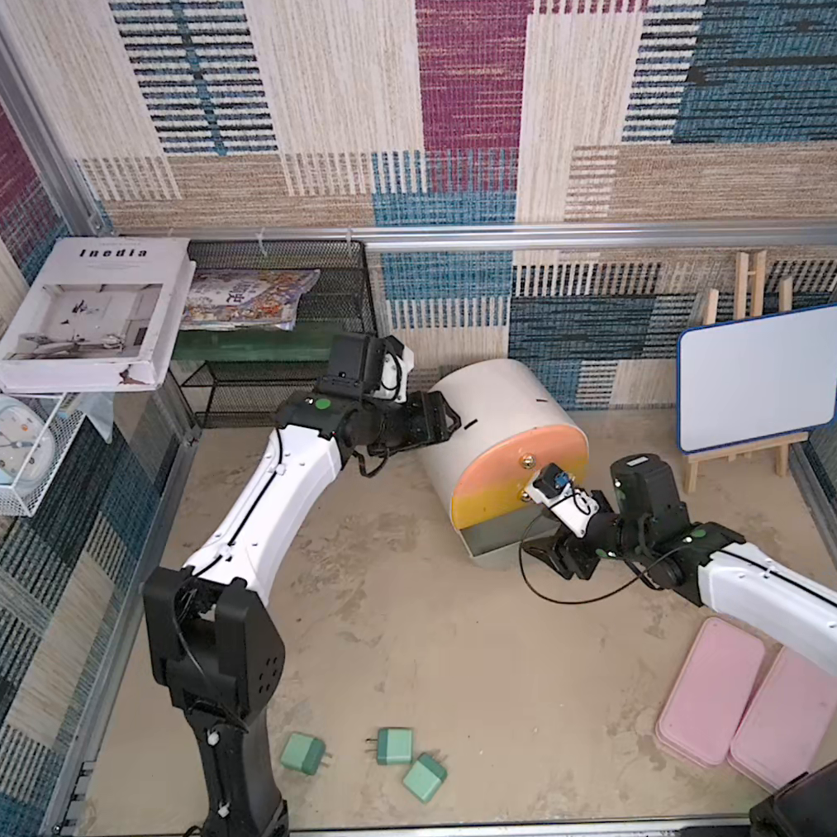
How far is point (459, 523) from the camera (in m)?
0.944
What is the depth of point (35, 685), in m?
0.825
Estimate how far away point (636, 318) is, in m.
1.116
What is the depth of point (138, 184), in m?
0.899
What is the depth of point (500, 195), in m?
0.927
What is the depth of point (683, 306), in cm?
109.7
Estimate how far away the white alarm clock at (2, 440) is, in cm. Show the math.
Actual size ≈ 9.5 cm
Endpoints: (2, 396), (2, 485)
Size in the image = 485 - 396 = 89 px
Focal length ≈ 630 px
Depth = focal length · actual size / size in the image = 630 · 9.5 / 89 = 67.2 cm
